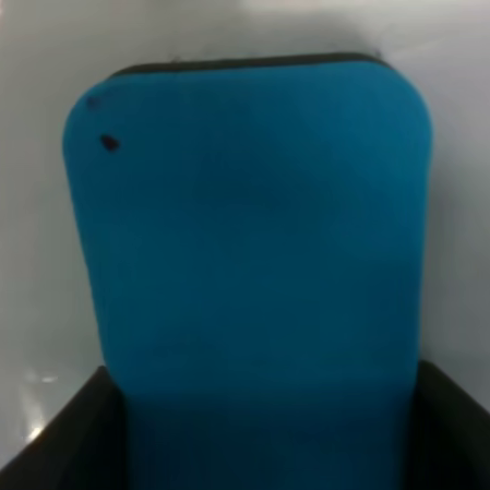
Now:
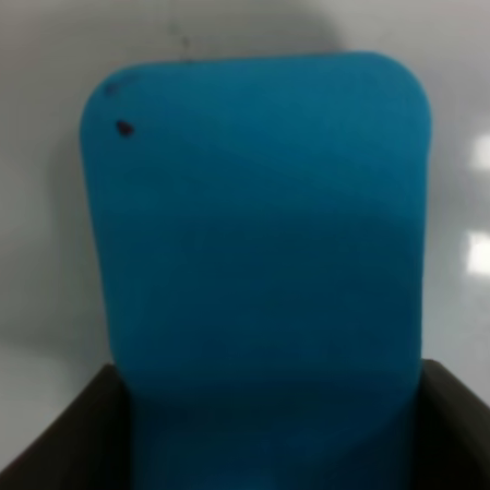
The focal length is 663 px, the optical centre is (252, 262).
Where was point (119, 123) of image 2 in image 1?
moved
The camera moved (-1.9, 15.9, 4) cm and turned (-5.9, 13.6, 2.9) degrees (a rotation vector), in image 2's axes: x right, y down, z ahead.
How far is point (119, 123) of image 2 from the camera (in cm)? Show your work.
In image 1: it moved, so can't triangulate
Depth by eye ≈ 10.0 cm
